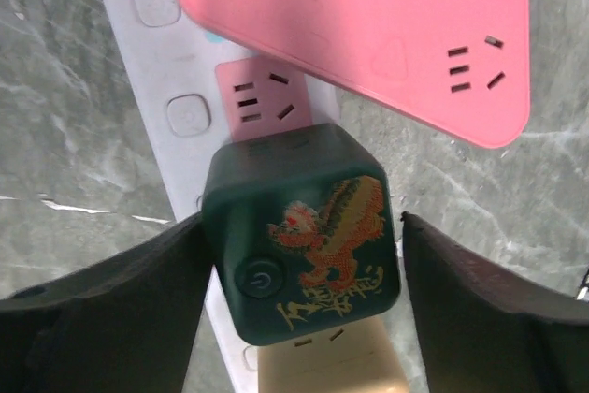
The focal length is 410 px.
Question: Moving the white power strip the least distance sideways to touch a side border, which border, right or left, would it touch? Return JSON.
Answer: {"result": "left"}

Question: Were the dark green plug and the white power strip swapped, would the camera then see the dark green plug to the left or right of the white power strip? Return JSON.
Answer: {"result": "left"}

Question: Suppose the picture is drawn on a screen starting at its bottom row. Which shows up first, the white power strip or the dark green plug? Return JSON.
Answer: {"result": "the dark green plug"}

